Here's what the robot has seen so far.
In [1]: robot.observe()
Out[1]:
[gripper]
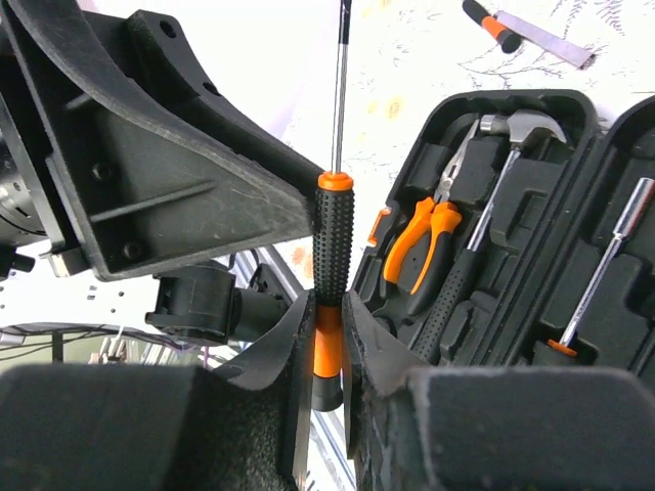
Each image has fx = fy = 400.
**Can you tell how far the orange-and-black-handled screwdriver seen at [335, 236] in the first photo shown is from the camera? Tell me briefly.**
Estimated at 129 mm.

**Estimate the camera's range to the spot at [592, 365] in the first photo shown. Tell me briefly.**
Approximately 204 mm.

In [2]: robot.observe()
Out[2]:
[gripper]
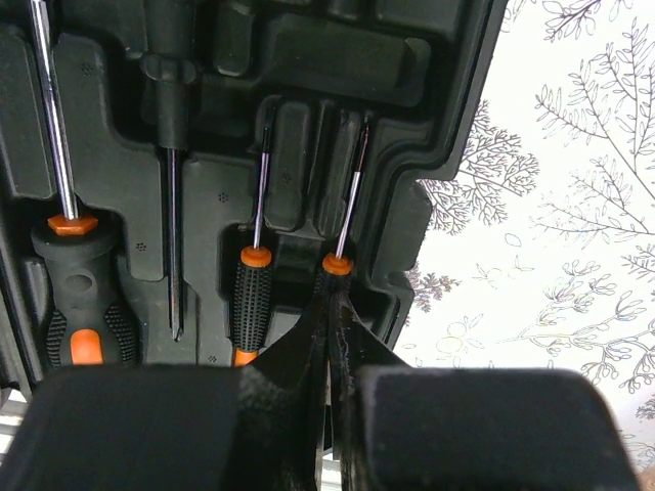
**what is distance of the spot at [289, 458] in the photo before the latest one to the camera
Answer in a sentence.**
The camera is 71 mm from the spot at [289, 458] in the photo before the latest one.

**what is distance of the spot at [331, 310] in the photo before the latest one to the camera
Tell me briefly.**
Maybe 140 mm.

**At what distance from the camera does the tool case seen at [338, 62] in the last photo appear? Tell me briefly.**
Close to 111 mm.

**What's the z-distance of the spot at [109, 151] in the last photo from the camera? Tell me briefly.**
It's 114 mm away.

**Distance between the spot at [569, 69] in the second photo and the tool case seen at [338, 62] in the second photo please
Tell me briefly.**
77 mm or so.

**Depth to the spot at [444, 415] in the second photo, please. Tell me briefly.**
31 mm, roughly.

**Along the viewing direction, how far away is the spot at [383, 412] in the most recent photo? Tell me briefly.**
It's about 32 mm away.

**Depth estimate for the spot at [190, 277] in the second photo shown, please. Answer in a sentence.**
The camera is 138 mm from the spot at [190, 277] in the second photo shown.

